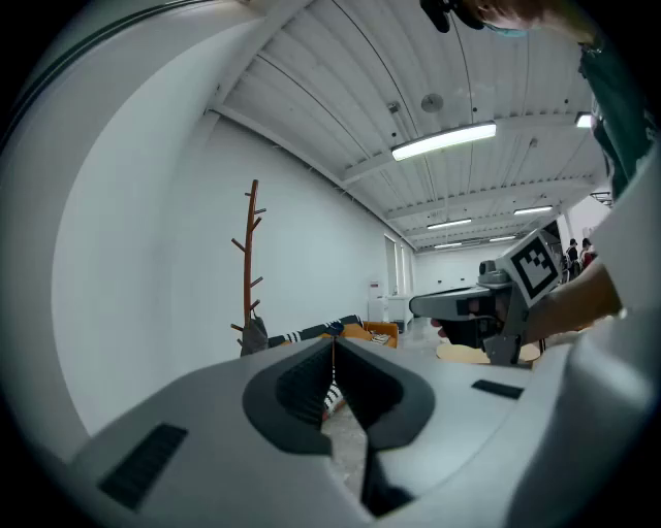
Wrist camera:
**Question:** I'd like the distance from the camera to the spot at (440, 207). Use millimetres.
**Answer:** 2482 mm.

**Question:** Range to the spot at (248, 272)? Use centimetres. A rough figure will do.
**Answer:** 66 cm.

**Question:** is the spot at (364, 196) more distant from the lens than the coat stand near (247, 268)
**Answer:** Yep.

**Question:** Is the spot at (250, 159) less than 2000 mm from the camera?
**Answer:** Yep.

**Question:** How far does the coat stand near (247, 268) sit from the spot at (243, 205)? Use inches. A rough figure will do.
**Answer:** 31 in.

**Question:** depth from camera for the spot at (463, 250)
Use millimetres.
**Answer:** 3757 mm.

